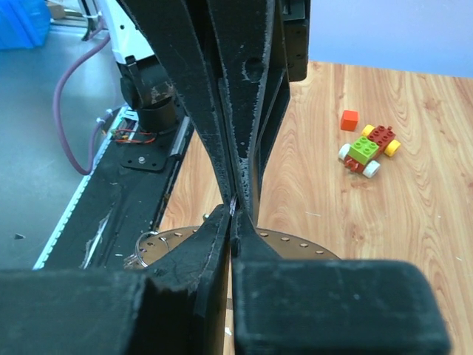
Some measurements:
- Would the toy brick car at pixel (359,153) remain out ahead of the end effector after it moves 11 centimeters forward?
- yes
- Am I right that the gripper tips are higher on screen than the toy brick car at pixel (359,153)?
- no
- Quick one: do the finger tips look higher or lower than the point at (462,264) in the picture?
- higher
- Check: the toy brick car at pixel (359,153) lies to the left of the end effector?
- no
